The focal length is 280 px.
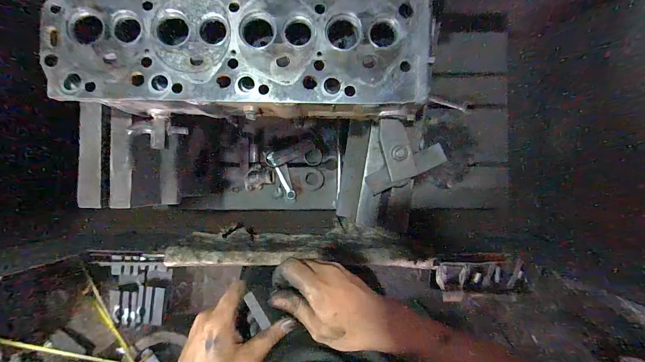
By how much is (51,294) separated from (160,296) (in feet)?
1.826

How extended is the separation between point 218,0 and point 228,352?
379mm

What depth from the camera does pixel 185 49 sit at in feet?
1.089

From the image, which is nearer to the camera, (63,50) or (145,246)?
(63,50)

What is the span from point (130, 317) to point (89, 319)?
336 millimetres

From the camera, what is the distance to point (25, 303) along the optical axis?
133.5 centimetres

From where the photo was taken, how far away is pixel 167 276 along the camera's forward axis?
53.47 inches

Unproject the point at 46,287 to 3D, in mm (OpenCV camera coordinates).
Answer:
(-1352, 521, 1382)

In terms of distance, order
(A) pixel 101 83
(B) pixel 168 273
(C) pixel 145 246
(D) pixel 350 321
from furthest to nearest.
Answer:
(B) pixel 168 273 > (C) pixel 145 246 > (A) pixel 101 83 > (D) pixel 350 321

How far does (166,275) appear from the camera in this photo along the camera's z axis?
135.6 centimetres

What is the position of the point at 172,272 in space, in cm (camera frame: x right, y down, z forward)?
(-72.4, 44.3, 136.1)

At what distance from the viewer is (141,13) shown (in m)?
0.333

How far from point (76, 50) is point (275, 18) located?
0.773 feet

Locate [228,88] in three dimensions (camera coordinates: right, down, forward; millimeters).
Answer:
(-110, -109, 331)

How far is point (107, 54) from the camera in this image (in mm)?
329

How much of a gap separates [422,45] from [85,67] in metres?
0.394

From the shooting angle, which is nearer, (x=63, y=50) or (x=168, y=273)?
(x=63, y=50)

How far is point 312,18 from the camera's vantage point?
33.1 cm

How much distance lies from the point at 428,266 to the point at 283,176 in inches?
17.29

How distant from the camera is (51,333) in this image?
138.8 cm

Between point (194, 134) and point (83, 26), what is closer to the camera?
point (83, 26)

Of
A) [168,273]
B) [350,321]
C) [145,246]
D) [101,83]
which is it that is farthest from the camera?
[168,273]

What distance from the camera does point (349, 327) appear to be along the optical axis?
10.78 inches
